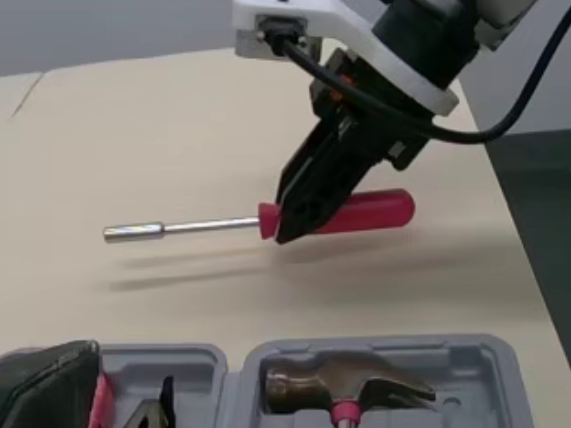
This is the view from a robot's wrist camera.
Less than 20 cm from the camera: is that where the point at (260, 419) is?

Nope

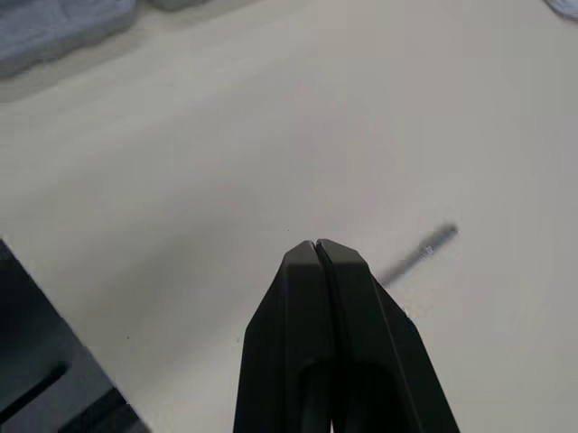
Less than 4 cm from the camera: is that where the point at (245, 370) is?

Nope

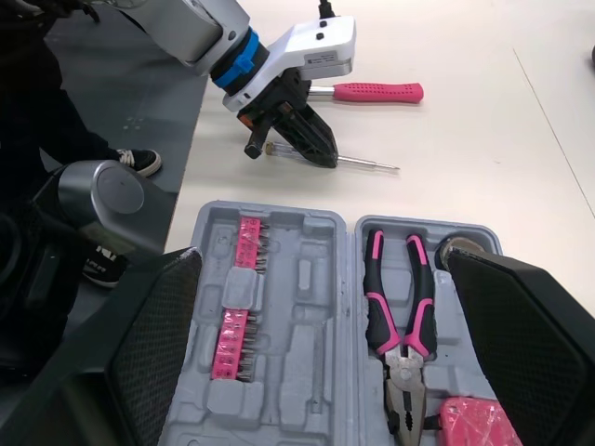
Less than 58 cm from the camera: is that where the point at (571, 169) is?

Yep

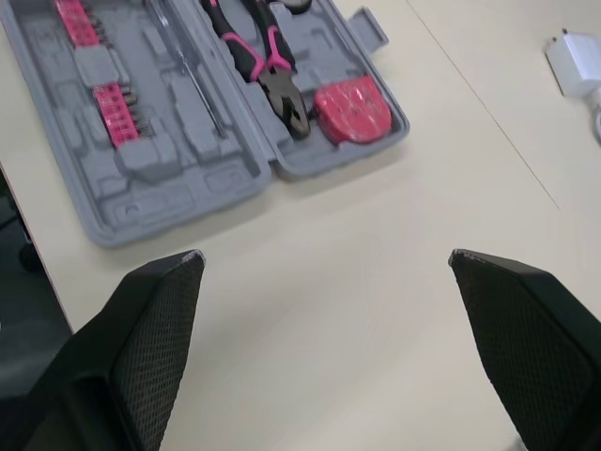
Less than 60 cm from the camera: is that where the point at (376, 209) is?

Yep

